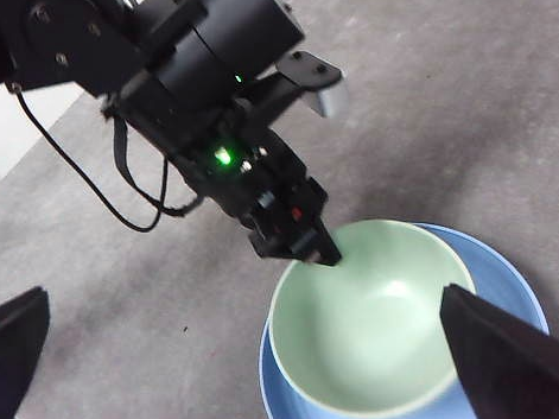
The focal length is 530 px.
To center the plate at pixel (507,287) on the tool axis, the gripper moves 18 centimeters right and 13 centimeters down.
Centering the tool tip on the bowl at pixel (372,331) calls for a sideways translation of 9 centimeters right.
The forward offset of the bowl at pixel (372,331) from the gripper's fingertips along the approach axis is 22 centimeters.
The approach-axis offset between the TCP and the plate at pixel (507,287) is 21 centimeters.
